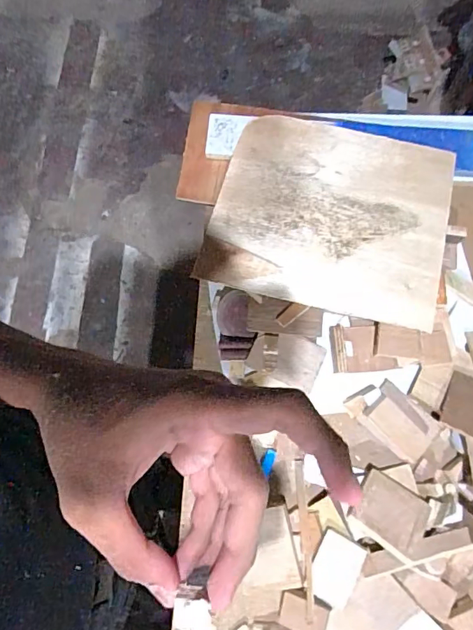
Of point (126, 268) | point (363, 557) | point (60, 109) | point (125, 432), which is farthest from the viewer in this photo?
point (60, 109)

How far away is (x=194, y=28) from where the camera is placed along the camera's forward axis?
1.781 m

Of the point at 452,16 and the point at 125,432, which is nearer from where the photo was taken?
the point at 125,432

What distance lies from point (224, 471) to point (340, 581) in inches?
17.96

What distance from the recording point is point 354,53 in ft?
5.564

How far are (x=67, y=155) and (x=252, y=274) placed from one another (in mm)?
1286

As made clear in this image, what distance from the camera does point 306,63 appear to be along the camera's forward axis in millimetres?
1739

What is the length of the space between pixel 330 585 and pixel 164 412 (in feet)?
1.625

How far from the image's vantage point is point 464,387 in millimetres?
650

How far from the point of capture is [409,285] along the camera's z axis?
655 millimetres

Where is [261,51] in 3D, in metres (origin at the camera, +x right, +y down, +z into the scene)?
(0.098, -1.033, 1.797)

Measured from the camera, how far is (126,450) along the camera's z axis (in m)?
0.208

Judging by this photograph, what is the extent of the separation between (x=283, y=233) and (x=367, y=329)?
0.617ft

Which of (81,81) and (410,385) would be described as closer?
(410,385)

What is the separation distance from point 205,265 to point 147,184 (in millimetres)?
1051

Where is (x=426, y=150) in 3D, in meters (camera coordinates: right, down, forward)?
(0.304, -0.264, 0.737)

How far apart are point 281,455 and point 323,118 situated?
555mm

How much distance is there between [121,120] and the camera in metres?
1.678

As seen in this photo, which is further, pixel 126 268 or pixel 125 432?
pixel 126 268

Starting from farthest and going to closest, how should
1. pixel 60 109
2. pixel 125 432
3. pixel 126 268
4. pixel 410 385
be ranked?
1. pixel 60 109
2. pixel 126 268
3. pixel 410 385
4. pixel 125 432

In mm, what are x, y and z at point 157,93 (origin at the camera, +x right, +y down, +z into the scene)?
(-296, -826, 1714)

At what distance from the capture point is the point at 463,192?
74.6 centimetres

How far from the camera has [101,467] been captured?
208mm
